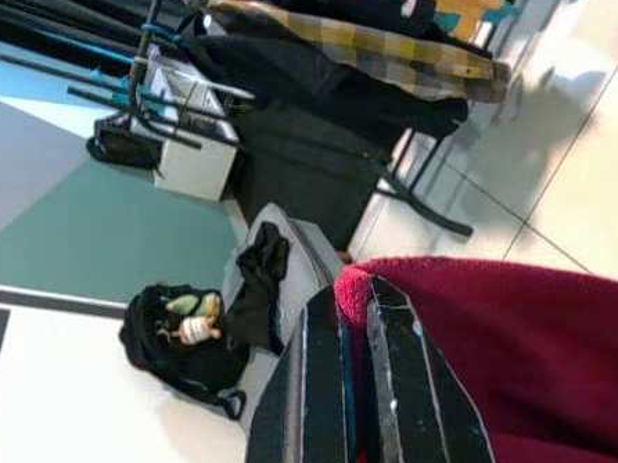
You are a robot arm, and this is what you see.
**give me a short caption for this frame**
Gripper holding cloth near a clothes rack

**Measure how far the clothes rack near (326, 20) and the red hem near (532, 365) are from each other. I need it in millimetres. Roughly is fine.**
1055 mm

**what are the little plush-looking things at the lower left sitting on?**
They're on a black bag.

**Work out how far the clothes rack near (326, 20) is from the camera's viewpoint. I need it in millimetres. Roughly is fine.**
1084 mm

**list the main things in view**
red cloth, gripper, clothes rack, hanging clothes, black bag, small plush-looking figures, tiled floor

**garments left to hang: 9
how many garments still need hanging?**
There are 9 garments left to hang.

